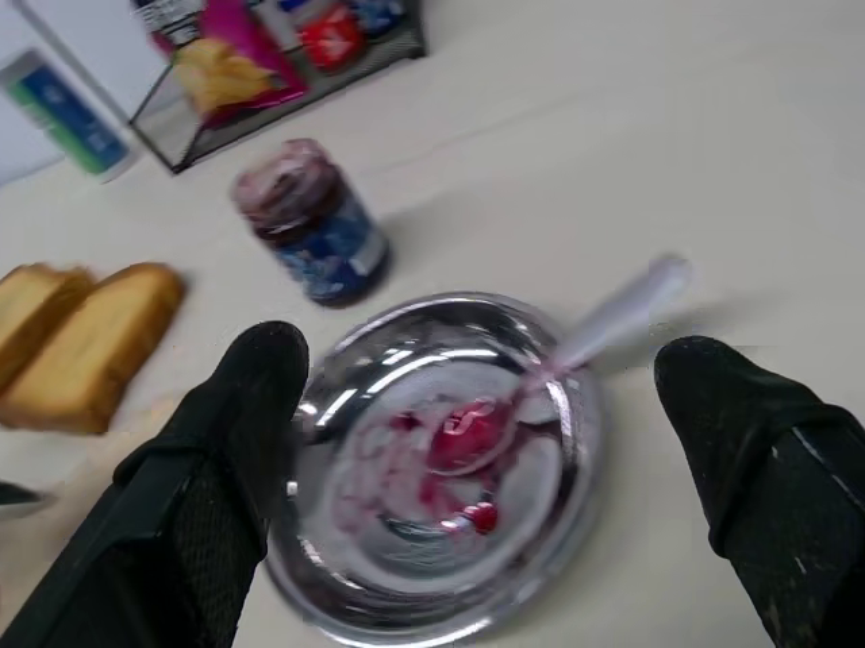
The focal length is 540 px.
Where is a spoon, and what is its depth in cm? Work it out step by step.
Location: (476, 432)
Endpoints: (432, 471), (679, 256)
Apparent span = sqrt((679 - 432)**2 + (471 - 256)**2) = 327 px
True span ~ 13.6 cm
Depth = focal length * true span / apparent span = 540 * 13.6 / 327 = 22.5 cm
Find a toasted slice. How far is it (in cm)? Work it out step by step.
Location: (70, 390)
Endpoints: (41, 428), (173, 273)
Apparent span = sqrt((173 - 41)**2 + (428 - 273)**2) = 204 px
True span ~ 13.0 cm
Depth = focal length * true span / apparent span = 540 * 13.0 / 204 = 34.4 cm
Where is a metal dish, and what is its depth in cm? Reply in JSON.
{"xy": [373, 574], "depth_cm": 18.8}
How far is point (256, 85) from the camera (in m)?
0.533
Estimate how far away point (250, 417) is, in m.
0.076
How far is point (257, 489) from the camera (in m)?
0.078
